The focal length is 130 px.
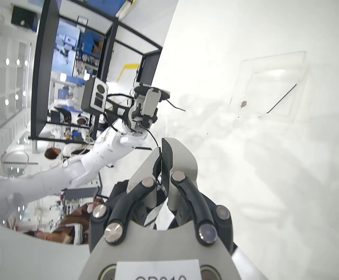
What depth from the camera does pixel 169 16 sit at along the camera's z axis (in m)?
1.62

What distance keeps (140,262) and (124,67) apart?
3.43m

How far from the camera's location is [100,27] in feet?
9.90

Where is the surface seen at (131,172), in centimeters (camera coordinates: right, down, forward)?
(-47.1, 45.6, 192.9)

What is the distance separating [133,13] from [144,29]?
120.9 centimetres

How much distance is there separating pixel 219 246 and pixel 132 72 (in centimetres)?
282.9

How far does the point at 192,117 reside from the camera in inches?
14.05

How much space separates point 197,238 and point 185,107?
0.36 meters

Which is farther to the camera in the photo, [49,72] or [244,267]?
[49,72]

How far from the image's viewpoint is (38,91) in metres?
0.72

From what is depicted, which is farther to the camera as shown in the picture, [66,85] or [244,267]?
[66,85]

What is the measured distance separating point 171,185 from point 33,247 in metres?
0.41

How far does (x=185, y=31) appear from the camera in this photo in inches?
16.16

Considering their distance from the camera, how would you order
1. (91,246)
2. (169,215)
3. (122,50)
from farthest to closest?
(122,50) → (169,215) → (91,246)

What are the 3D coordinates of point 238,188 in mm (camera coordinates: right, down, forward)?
(152, 91, 250)

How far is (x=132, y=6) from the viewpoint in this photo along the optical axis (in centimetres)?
289.3

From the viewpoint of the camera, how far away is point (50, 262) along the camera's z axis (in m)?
0.27

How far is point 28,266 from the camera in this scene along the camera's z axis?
0.760 feet

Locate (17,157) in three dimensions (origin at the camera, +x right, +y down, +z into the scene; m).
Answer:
(-4.349, 0.406, 3.675)

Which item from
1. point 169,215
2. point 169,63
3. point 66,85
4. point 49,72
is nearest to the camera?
point 169,63

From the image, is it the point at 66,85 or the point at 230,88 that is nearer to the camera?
the point at 230,88

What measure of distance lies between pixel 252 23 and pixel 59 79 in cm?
457.5

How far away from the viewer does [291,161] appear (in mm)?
187
